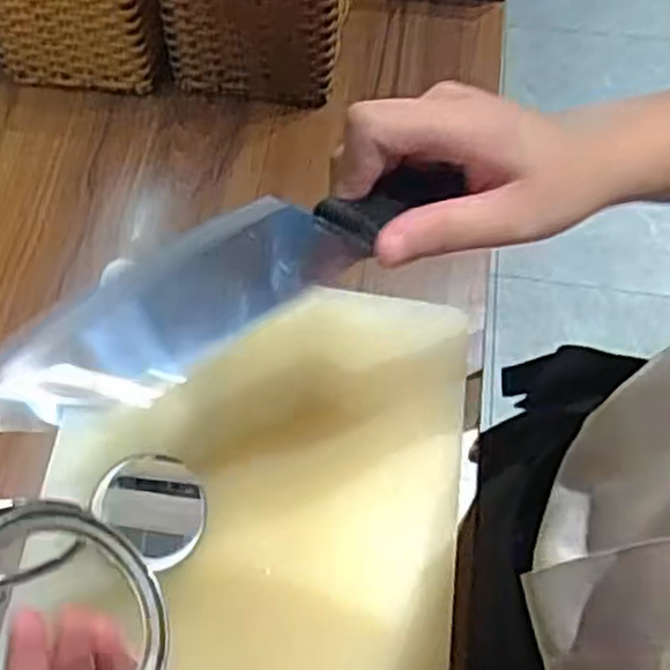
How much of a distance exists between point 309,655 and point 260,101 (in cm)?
39.6

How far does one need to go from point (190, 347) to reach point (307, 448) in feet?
0.73

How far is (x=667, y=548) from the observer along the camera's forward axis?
296 millimetres

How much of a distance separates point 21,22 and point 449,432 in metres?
0.41

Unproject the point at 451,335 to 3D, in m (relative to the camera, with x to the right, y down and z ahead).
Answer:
(0.073, -0.001, 0.548)

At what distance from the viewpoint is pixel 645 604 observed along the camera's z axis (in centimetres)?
30.7

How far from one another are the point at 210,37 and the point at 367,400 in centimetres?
27.9

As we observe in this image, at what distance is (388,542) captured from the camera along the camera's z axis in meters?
0.48

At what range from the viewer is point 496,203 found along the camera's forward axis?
1.009ft

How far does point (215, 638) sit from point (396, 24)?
480mm

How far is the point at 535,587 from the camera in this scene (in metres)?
0.34

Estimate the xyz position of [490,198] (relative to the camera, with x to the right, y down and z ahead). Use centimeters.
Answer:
(5.5, -5.1, 30.8)

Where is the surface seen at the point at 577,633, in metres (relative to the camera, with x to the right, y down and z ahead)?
(0.089, 0.112, 0.331)

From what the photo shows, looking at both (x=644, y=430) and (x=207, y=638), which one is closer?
(x=644, y=430)

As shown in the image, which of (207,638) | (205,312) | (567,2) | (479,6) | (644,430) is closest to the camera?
(205,312)

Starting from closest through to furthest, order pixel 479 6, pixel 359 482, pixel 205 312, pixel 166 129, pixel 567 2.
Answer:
pixel 205 312
pixel 359 482
pixel 166 129
pixel 479 6
pixel 567 2

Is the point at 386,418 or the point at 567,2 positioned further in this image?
the point at 567,2

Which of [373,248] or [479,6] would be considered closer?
[373,248]

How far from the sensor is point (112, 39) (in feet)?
1.84

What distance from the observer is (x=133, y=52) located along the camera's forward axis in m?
0.57

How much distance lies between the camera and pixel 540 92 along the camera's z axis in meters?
1.67

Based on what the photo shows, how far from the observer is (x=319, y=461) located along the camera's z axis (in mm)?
508

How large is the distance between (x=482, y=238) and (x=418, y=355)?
0.770ft
